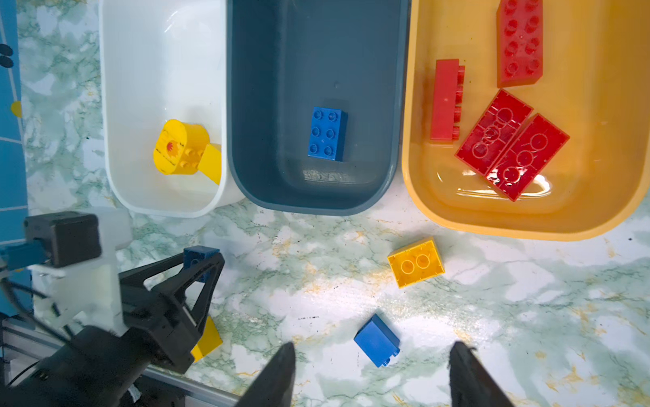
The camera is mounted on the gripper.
Which is closer to where the photo was taken from, the spot at x=626, y=311 or the yellow-orange tub at x=616, y=143?
A: the spot at x=626, y=311 B: the yellow-orange tub at x=616, y=143
B
What depth does the camera see the spot at x=524, y=215 at?
A: 22 cm B: 8 cm C: 13 cm
A
Let me know the depth of the slate tub at x=318, y=30.
A: 30 cm B: 61 cm
A
Which sits in front relative to the camera, the spot at x=381, y=309 or the spot at x=68, y=183?
A: the spot at x=381, y=309 B: the spot at x=68, y=183
A
From where this photo was taken, how far away is the spot at x=259, y=32?
A: 130 cm B: 14 cm C: 62 cm D: 29 cm
D
